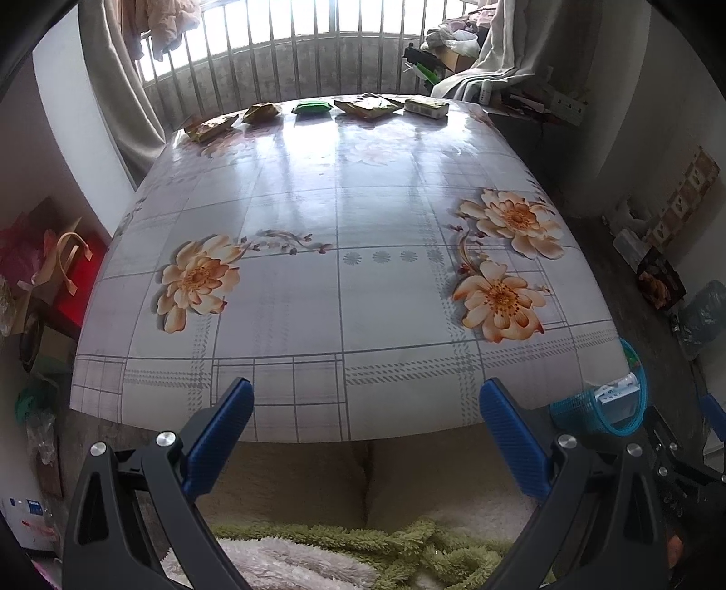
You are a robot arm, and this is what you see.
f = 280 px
The yellow-brown wrapper at 211,127 sits 40.5cm from the camera.
As the crow flies, the spot at pixel 188,434 to the flowered table at 318,295 is 16.1cm.
The direct distance between the white box at 427,108 and the flat brown packet at 369,107 works out to 11.1cm.
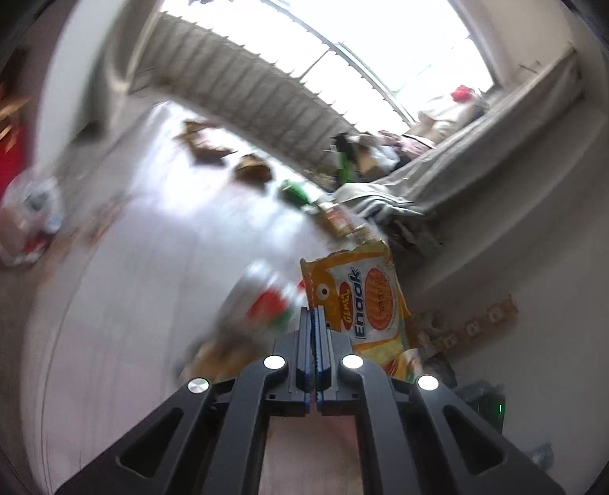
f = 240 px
The spot at pixel 338,303 sits 13.3cm from the camera.
As the crow flies, the spot at pixel 150,339 to the orange Enaak snack wrapper at 366,300 is 17.8cm.
The direct distance between the spot at pixel 338,303 and the spot at pixel 133,393 works out to 17.2cm.
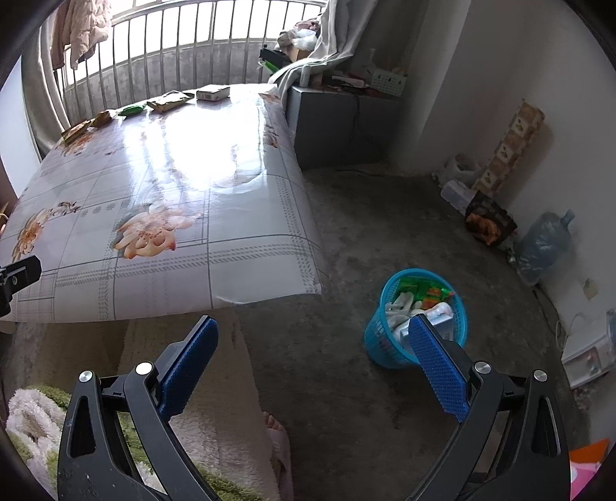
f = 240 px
The white box at 213,93 sits 41.5cm from the camera.
As the crow flies, the spot at pixel 484,140 to the grey cabinet at 339,127 is 103.7cm.
The direct distance between the spot at pixel 307,269 and the white box at 213,93 works out to 48.7cm.
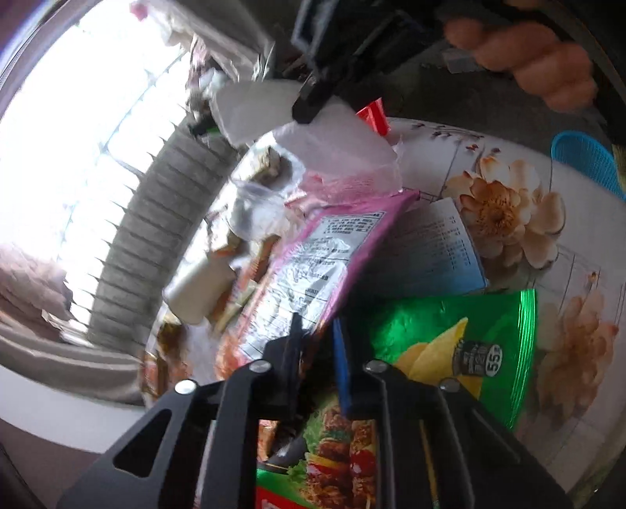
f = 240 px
The green chip bag at 470,325 sits 9.0cm from the camera.
As the crow flies, the spot at pixel 244,390 to the green chip bag at 470,325 is 9.6cm.
The direct distance between the spot at pixel 368,192 and the spot at pixel 202,120 works out to 143.2cm.
